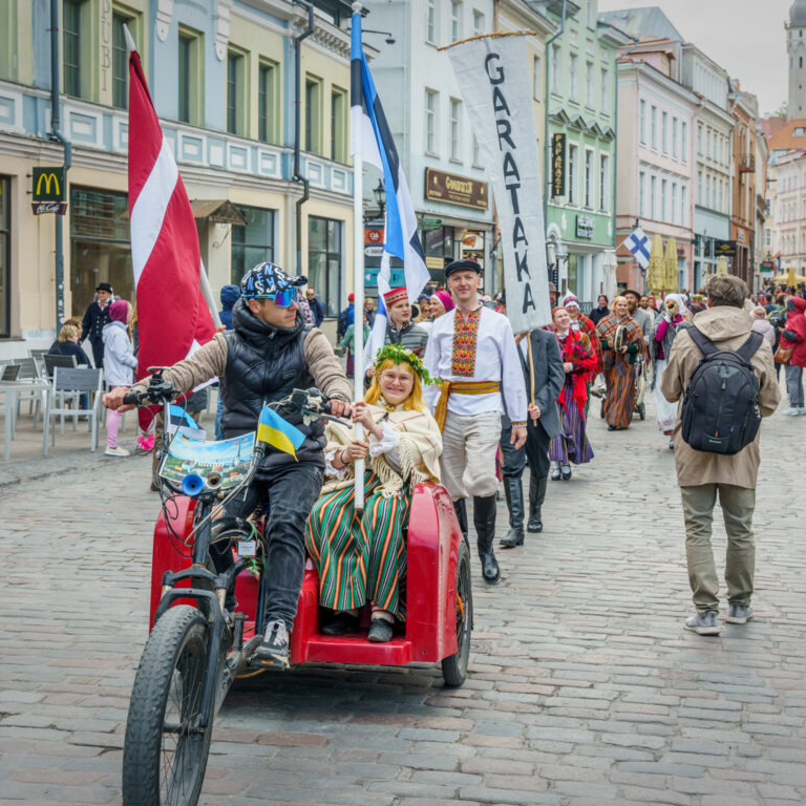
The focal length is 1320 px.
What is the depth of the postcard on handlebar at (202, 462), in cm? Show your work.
Edge pixels: (161, 464), (254, 462)
Actual size ≈ 32.5 cm
Size in the image = √((254 - 161)² + (464 - 462)²) = 93 px
Depth = focal length × actual size / size in the image = 1320 × 32.5 / 93 = 461.3 cm
